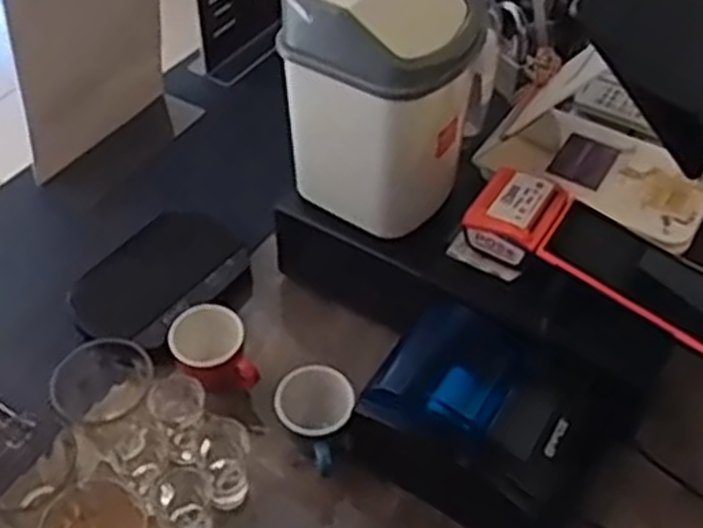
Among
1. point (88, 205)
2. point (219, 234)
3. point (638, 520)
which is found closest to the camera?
point (638, 520)

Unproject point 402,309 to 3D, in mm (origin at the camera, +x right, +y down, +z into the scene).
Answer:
(46, 40, 786)

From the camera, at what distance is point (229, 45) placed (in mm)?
1082

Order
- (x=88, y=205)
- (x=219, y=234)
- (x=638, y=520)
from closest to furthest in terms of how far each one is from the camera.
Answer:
(x=638, y=520) → (x=219, y=234) → (x=88, y=205)

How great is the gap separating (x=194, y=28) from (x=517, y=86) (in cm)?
40.8

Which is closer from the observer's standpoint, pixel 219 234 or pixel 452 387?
pixel 452 387

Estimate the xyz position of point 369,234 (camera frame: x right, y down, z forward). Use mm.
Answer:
(16, -27, 762)

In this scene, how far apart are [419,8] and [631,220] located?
0.256 metres

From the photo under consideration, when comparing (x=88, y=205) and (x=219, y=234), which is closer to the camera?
(x=219, y=234)

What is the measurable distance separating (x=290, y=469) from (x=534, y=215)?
0.291 m

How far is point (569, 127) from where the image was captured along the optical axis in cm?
83.9

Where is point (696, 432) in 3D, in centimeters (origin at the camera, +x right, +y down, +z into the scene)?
(28.6, 13.8, 74.4)

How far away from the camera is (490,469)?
25.35 inches

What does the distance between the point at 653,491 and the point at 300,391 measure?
0.930 feet

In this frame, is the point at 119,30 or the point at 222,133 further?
the point at 222,133

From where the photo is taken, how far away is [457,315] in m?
0.725

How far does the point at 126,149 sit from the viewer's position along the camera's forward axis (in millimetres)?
995

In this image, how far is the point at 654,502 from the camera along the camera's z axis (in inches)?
27.34

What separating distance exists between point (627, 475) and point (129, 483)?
1.247 ft

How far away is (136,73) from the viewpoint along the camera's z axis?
974mm

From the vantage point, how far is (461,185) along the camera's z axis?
0.812 metres

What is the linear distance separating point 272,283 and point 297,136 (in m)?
0.189

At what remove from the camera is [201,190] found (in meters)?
1.009
